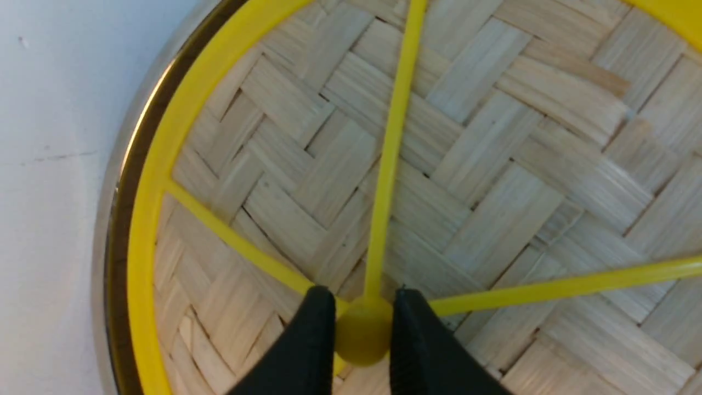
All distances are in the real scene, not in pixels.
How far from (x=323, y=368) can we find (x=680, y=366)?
0.074 metres

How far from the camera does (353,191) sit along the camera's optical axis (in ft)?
0.429

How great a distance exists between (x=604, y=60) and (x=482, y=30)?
0.098 ft

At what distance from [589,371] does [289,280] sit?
0.076 metres

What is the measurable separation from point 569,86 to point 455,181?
0.032m

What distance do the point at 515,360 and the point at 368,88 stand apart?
0.076 metres

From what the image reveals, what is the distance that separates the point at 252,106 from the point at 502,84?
7.2 cm

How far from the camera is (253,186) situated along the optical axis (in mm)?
144

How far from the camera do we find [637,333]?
0.106 metres

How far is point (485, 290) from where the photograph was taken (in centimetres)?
11.5

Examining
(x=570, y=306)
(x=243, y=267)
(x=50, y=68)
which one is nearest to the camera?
(x=570, y=306)

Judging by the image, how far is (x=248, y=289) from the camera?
0.469 ft

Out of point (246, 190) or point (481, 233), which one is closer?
point (481, 233)

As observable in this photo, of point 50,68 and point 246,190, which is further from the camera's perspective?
point 50,68

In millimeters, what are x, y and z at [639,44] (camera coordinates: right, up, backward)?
(61, 34, -106)

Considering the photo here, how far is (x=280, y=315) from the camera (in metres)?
0.137

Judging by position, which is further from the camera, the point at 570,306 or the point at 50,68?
the point at 50,68

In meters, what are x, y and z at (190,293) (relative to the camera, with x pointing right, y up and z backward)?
(-0.050, -0.028, -0.152)

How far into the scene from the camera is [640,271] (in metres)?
0.106

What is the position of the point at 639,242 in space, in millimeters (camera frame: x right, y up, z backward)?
(62, -8, -107)

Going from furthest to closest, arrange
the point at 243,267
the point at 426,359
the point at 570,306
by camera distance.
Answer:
the point at 243,267 → the point at 570,306 → the point at 426,359

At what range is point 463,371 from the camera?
81 millimetres

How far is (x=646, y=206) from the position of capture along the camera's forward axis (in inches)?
4.23
